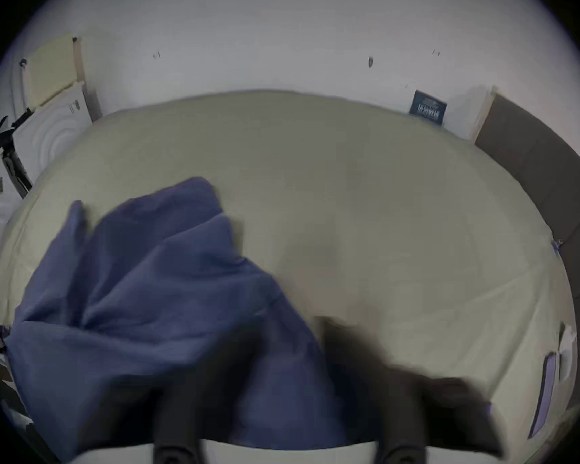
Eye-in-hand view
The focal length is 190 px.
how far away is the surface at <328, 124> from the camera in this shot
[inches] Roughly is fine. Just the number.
15

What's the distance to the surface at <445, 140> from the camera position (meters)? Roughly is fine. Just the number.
0.45

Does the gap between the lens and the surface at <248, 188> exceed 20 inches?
no

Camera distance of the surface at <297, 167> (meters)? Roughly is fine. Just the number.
0.25

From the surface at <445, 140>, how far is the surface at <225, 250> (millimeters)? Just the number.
716

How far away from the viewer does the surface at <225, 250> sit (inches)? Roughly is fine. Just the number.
6

